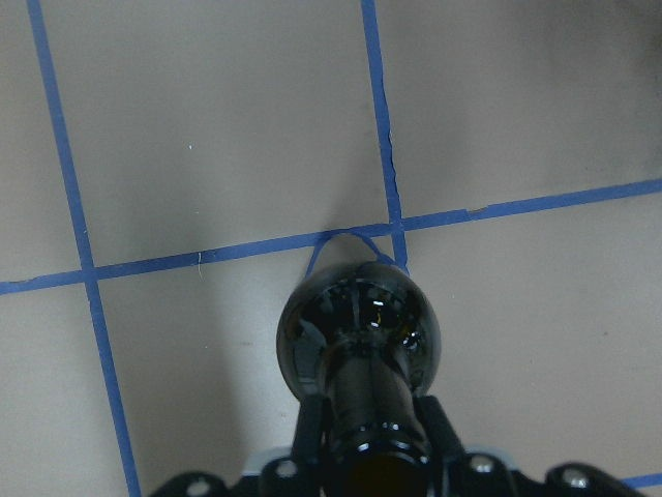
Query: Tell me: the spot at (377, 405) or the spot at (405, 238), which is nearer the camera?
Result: the spot at (377, 405)
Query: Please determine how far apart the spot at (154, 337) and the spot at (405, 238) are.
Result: 212 millimeters
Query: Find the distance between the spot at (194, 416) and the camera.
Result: 384 millimeters
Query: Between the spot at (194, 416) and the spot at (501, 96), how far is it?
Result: 345 millimeters
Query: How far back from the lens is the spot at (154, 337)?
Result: 377 millimeters
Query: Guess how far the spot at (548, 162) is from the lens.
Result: 362 millimeters
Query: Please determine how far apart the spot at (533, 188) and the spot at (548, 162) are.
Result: 23 millimeters
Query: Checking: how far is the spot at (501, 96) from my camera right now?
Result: 357 millimeters
